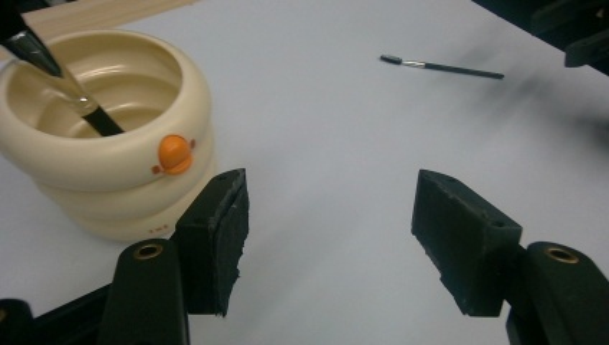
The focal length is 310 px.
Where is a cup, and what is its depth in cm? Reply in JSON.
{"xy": [124, 180], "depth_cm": 14.8}
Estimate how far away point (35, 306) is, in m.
0.184
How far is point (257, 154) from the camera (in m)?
0.271
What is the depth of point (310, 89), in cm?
32.6
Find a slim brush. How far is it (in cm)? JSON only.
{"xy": [19, 39], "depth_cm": 14.1}
